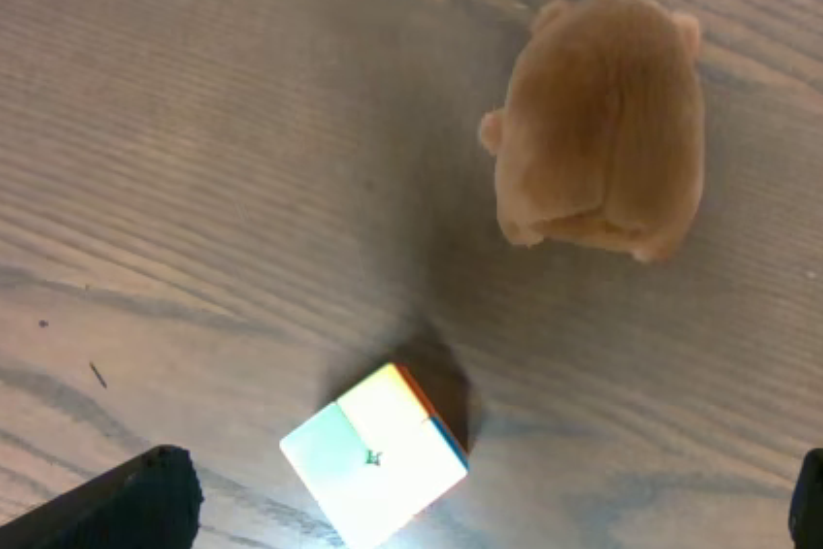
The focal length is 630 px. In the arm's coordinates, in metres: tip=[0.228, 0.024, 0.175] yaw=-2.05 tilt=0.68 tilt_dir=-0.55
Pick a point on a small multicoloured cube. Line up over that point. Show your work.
Small multicoloured cube: pixel (375, 454)
Spot straight below the gripper: (459, 428)
Error right in the image ~ -0.031 m
Error up in the image ~ -0.008 m
Image right, in the arm's axes = (cos(yaw), sin(yaw)) = (cos(-2.05), sin(-2.05)) = (-0.461, -0.887)
Image up, in the arm's axes = (-sin(yaw), cos(yaw)) = (0.887, -0.461)
Move = error right * image right + error up * image up = -0.031 * (-0.461, -0.887) + (-0.008) * (0.887, -0.461) = (0.007, 0.031) m
Goal = tip + move = (0.228, 0.024) + (0.007, 0.031) = (0.235, 0.055) m
Distance to move = sqrt(0.007**2 + 0.031**2) = 0.032 m
Lined up before moving (within 0.02 m)? 0.032 >= 0.02, so no
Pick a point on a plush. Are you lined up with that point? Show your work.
Plush: pixel (591, 134)
Spot straight below the gripper: (459, 428)
Error right in the image ~ 0.044 m
Error up in the image ~ 0.106 m
Image right, in the arm's axes = (cos(yaw), sin(yaw)) = (cos(-2.05), sin(-2.05)) = (-0.461, -0.887)
Image up, in the arm's axes = (-sin(yaw), cos(yaw)) = (0.887, -0.461)
Move = error right * image right + error up * image up = 0.044 * (-0.461, -0.887) + 0.106 * (0.887, -0.461) = (0.074, -0.088) m
Goal = tip + move = (0.228, 0.024) + (0.074, -0.088) = (0.302, -0.064) m
Distance to move = sqrt(0.074**2 + (-0.088)**2) = 0.115 m
Lined up (within 0.02 m)? 0.115 >= 0.02, so no
